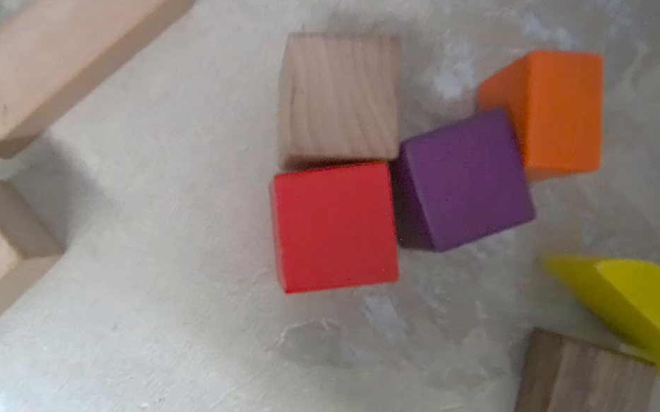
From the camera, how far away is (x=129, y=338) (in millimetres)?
142

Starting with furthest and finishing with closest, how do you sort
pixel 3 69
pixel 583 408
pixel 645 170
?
pixel 645 170, pixel 583 408, pixel 3 69

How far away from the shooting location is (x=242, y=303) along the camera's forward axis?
149 mm

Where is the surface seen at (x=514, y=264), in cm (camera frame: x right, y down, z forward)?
(5.8, 1.8, 16.6)

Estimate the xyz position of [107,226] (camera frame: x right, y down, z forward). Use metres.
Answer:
(-0.072, 0.006, 0.143)

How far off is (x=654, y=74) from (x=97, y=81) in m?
0.182

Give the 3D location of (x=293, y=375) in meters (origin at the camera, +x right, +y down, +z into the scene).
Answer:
(-0.013, 0.051, 0.151)

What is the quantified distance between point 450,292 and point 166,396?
0.097 meters

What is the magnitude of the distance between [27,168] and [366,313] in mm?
118

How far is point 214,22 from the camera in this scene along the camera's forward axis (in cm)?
15.2

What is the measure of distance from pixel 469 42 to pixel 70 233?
5.60 inches

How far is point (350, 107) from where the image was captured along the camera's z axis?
0.421 ft

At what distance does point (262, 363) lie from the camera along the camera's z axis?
0.491 feet

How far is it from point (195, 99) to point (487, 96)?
92mm

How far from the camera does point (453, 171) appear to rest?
133 mm

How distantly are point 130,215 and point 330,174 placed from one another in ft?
0.219

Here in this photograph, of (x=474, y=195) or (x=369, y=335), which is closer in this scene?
(x=474, y=195)

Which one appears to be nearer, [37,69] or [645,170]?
[37,69]

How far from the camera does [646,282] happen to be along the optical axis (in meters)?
0.146

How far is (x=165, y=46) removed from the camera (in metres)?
0.149

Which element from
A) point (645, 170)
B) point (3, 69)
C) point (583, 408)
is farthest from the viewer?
point (645, 170)

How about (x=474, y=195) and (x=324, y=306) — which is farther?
(x=324, y=306)

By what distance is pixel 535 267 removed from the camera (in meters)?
0.167
